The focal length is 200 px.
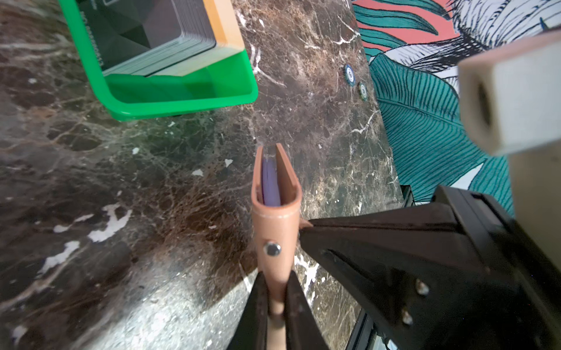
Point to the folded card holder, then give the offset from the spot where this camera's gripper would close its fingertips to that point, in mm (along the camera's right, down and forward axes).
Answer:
(274, 233), offset (1, -28, -20)

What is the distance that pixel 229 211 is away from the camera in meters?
0.16

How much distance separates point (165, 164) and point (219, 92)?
0.07 m

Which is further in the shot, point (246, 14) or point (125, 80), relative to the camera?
point (246, 14)

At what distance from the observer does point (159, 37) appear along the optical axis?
104mm

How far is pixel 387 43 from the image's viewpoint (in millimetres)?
510

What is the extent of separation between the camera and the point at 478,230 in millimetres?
91

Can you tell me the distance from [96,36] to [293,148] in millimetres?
180

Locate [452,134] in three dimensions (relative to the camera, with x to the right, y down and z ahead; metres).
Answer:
(0.437, -0.080, 0.483)

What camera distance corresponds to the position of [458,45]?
430 mm

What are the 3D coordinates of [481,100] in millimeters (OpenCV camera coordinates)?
(79, -25, 75)

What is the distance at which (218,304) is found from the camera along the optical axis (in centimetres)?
14.5

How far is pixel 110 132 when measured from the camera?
0.379 ft

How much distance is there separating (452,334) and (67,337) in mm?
176

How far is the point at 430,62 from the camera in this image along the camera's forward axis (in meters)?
0.47

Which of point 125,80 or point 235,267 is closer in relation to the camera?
point 125,80

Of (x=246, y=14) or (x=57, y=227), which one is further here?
(x=246, y=14)

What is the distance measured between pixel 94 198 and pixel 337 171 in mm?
271
